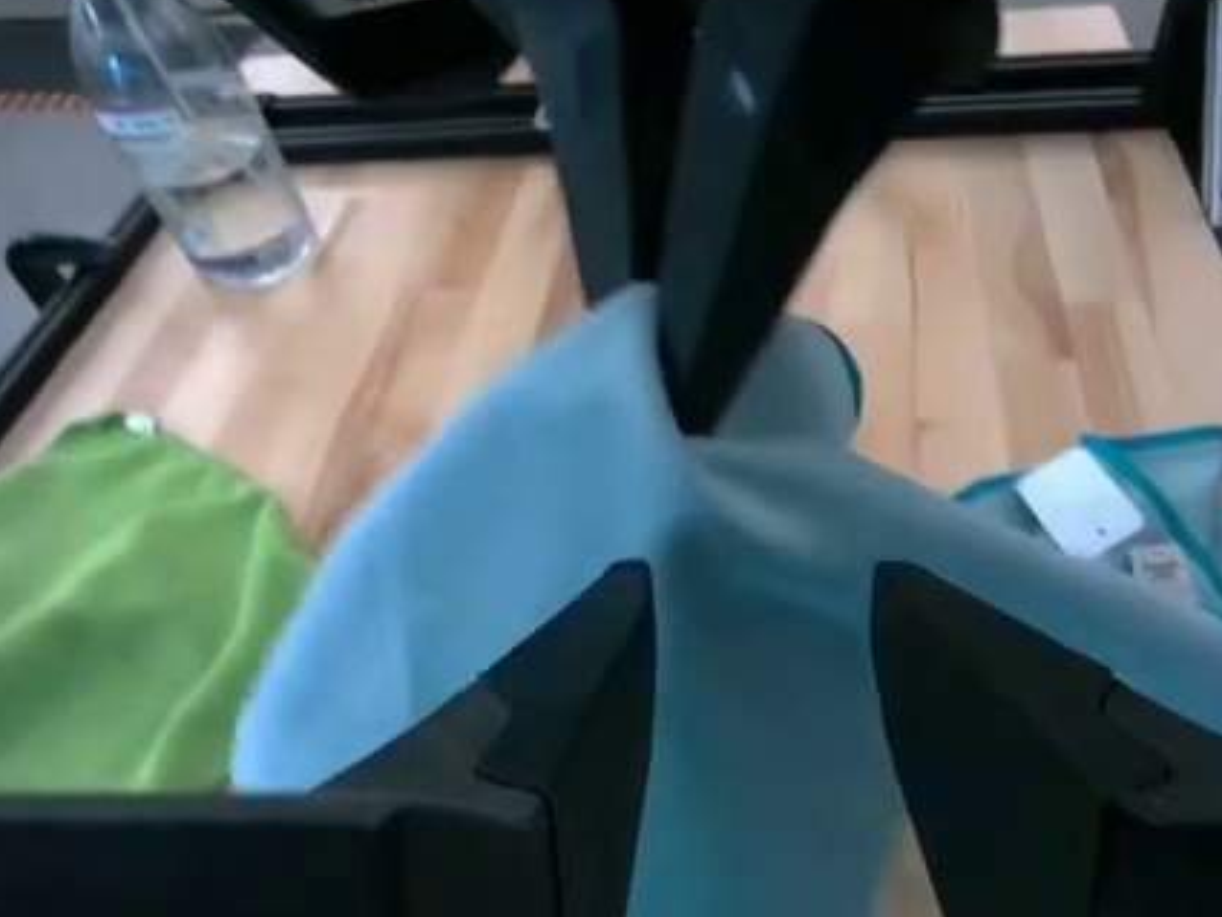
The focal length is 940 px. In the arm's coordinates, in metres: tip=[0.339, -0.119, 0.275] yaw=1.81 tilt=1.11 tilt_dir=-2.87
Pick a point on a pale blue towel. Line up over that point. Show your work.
Pale blue towel: pixel (587, 501)
Spot straight below the gripper: below the image
Offset right in the image: about -0.022 m
Offset up in the image: about 0.015 m
Image right, in the arm's axes = (cos(yaw), sin(yaw)) = (cos(1.81), sin(1.81)) = (-0.237, 0.972)
Image up, in the arm's axes = (-sin(yaw), cos(yaw)) = (-0.972, -0.237)
Move = offset right * image right + offset up * image up = -0.022 * (-0.237, 0.972) + 0.015 * (-0.972, -0.237) = (-0.009, -0.025) m
New position = tip + move = (0.339, -0.119) + (-0.009, -0.025) = (0.330, -0.144) m
Distance to move = sqrt((-0.009)^2 + (-0.025)^2) = 0.027 m
Lined up to begin with (within 0.02 m)? 0.027 >= 0.02, so no
